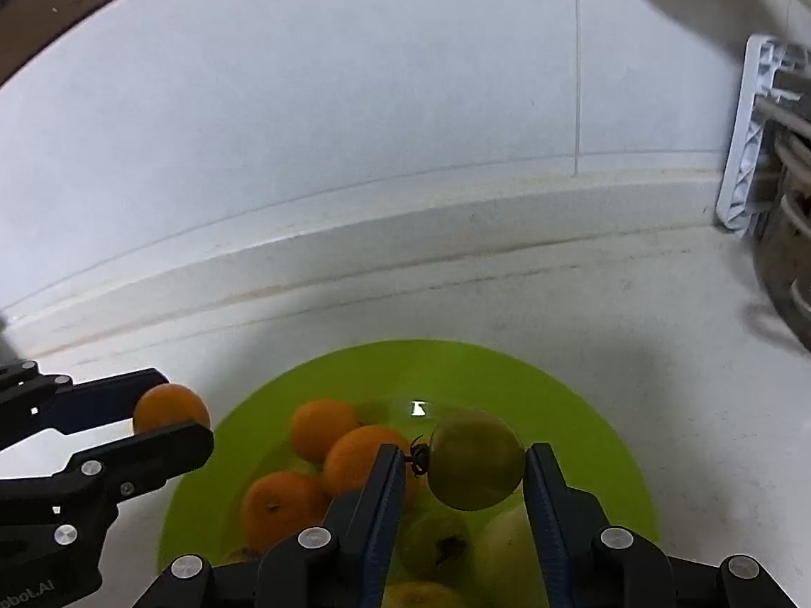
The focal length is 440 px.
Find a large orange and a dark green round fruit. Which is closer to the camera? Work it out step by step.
Large orange: pixel (282, 504), depth ≈ 15.1 cm
Dark green round fruit: pixel (475, 469), depth ≈ 11.2 cm
Comparison: 11.2 < 15.1
Closer to the camera: dark green round fruit
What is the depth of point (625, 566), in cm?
6.9
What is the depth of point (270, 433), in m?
0.203
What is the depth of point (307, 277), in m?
0.304
